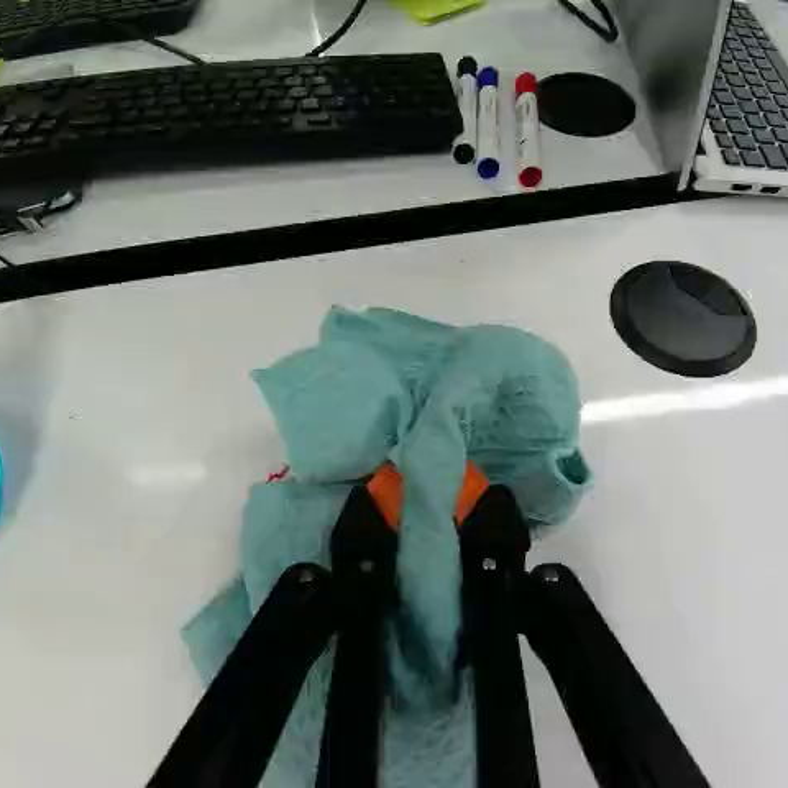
(1) Compared to 200 mm, is the round black cover at pixel (x=682, y=317) wider? Answer yes or no.
Solution: No
(2) Need the closer of the round black cover at pixel (x=682, y=317) and the white worktop at pixel (x=739, y=624) to the camera.
Solution: The white worktop
(3) Which of these two is further from the camera: the black keyboard at pixel (x=215, y=115), the green towel at pixel (x=501, y=386)?
Solution: The black keyboard
